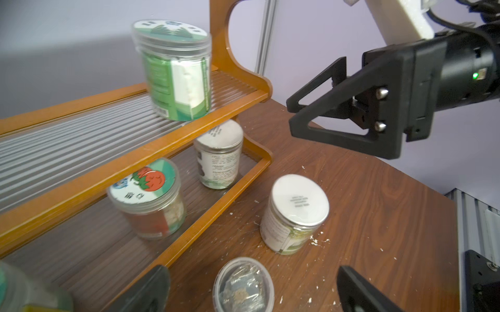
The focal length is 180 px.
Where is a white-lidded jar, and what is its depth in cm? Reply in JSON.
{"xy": [217, 145], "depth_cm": 27.0}
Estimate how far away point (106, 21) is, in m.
0.33
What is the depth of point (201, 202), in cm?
32.1
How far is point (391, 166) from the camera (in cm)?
50.0
